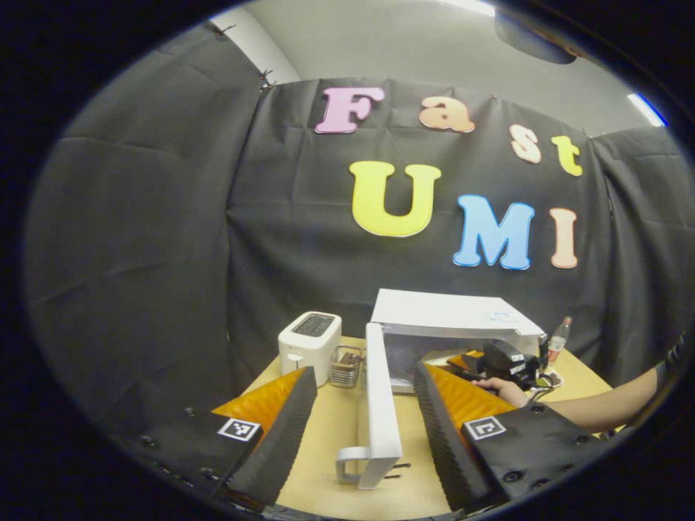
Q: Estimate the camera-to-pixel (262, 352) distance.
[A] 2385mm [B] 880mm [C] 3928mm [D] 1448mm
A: B
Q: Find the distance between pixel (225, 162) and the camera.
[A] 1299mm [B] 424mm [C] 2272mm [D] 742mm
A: D
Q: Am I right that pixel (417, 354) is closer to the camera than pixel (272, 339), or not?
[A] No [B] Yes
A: B
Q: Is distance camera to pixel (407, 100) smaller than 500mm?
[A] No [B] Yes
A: A
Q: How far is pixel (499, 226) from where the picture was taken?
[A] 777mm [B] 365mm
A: A
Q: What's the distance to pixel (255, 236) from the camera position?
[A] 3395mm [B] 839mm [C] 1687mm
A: B
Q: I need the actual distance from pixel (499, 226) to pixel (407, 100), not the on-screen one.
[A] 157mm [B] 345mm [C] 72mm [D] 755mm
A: D
